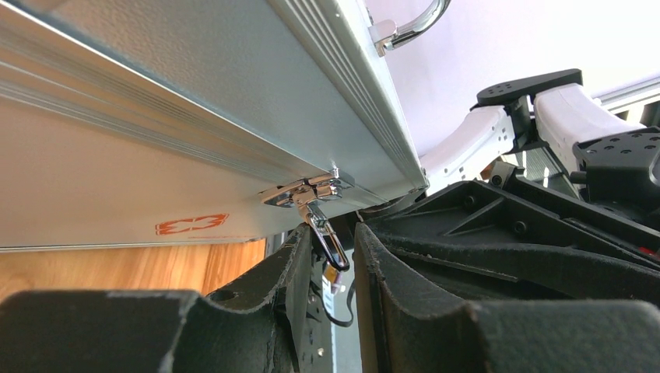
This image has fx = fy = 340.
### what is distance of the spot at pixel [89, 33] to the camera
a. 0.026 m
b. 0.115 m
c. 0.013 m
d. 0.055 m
d

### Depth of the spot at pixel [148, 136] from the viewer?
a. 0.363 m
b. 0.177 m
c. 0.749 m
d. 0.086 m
d

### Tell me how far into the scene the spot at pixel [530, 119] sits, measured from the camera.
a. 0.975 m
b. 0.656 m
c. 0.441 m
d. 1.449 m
c

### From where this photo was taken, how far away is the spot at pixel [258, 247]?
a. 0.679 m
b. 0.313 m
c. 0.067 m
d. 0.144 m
b

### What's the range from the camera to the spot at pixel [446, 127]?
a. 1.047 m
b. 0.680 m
b

